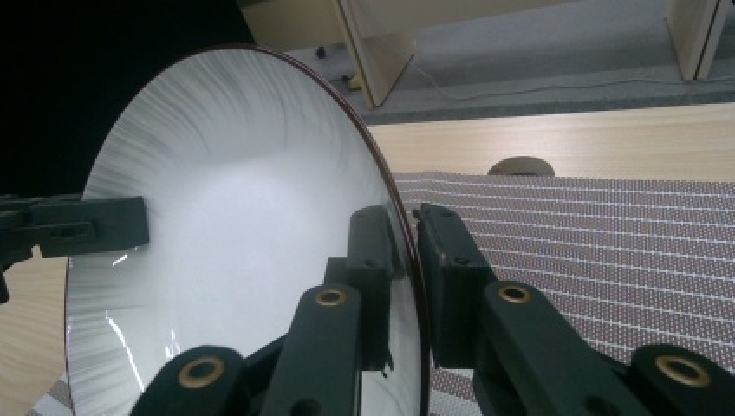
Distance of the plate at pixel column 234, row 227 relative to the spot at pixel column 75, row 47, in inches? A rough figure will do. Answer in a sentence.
They're about 41 inches apart.
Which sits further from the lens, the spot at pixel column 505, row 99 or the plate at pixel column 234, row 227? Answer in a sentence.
That's the spot at pixel column 505, row 99.
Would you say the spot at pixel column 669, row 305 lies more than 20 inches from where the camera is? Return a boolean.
False
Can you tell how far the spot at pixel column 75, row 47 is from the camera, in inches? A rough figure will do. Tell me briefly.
Close to 36 inches.
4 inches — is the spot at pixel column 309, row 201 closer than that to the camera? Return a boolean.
False
